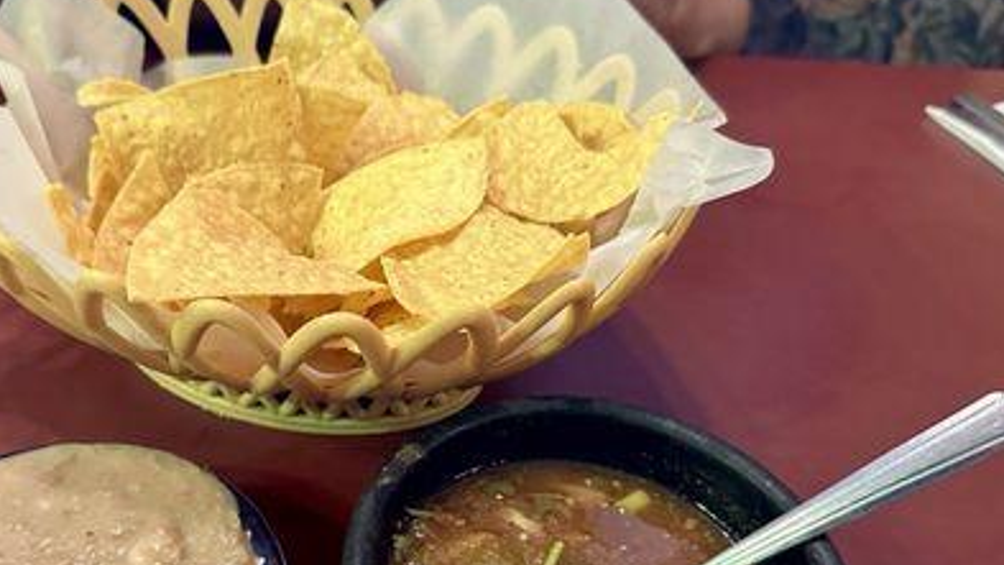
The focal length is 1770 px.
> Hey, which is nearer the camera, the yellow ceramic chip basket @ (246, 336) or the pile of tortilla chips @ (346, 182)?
yellow ceramic chip basket
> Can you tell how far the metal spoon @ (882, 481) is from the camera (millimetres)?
446
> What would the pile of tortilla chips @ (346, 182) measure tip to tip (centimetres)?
18.0
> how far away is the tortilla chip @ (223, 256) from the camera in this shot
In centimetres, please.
49.8
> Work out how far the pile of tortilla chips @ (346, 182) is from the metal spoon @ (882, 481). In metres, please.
0.205
